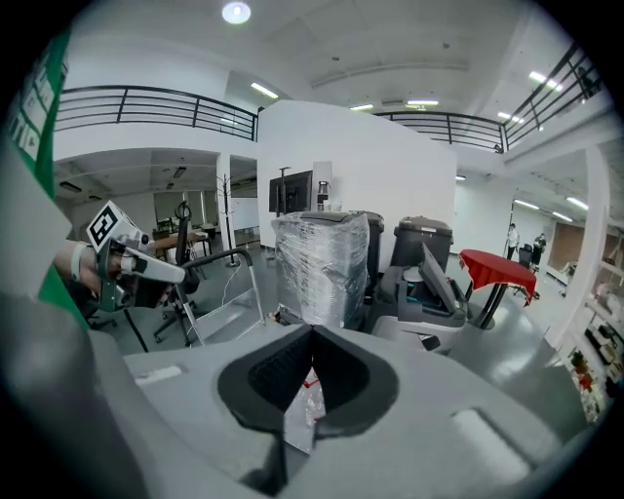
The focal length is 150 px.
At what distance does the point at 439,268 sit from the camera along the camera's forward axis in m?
0.751

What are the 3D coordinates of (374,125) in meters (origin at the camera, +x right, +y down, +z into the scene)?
(0.932, -1.948, 1.702)

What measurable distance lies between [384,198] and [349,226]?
1551 mm

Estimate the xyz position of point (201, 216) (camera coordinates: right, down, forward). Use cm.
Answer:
(-577.5, -193.5, 642.8)

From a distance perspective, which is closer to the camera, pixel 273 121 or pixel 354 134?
pixel 354 134

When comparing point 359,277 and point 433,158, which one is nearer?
point 359,277

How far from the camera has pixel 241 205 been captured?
3.558m

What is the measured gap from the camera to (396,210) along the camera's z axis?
6.282 ft

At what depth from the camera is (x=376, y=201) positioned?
2036 millimetres

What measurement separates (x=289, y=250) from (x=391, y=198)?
5.769 feet

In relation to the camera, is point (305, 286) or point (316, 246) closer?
point (316, 246)

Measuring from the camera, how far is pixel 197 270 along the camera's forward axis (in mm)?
2372

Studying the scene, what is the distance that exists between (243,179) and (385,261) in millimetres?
6461

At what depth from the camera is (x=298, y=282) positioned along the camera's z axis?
1041mm

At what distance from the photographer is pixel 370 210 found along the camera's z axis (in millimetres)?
2129

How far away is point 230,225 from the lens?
2.979m

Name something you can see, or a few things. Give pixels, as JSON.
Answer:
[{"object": "jug", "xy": [305, 403]}]

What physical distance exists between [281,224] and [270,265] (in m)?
1.973
